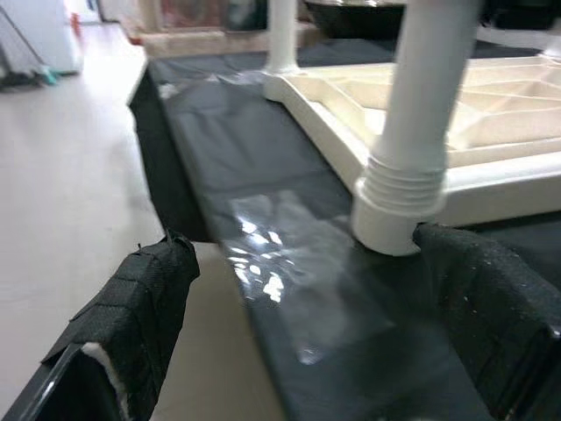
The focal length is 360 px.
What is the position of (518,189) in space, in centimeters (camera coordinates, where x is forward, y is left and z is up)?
(24.5, -16.3, 1.2)

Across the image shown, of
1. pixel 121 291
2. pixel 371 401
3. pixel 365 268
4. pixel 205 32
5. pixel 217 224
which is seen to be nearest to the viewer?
pixel 121 291

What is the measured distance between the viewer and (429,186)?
0.670 feet

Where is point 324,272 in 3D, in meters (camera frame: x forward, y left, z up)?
(0.224, -0.027, -0.041)

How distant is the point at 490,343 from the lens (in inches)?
2.81

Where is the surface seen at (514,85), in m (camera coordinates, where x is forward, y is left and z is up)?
(0.478, -0.313, 0.163)

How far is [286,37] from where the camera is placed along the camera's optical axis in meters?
0.478

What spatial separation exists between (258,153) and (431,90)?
209 millimetres

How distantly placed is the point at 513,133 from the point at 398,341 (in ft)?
0.963

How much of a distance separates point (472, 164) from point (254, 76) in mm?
413

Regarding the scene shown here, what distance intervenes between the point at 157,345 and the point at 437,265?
70mm

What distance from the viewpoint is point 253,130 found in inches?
16.43

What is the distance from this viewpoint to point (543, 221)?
0.860 ft

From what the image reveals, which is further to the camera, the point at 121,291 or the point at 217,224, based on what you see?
the point at 217,224

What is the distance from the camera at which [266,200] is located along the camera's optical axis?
0.963ft

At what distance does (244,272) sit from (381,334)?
0.089 metres

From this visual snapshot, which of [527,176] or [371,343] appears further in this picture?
[527,176]

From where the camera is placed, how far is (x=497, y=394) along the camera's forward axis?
0.069 meters

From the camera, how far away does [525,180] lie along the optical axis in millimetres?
244

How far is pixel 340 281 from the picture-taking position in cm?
21.7

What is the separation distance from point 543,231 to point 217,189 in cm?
25.0

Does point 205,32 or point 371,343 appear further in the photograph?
point 205,32

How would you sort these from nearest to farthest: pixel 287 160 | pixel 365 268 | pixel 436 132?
pixel 436 132 → pixel 365 268 → pixel 287 160
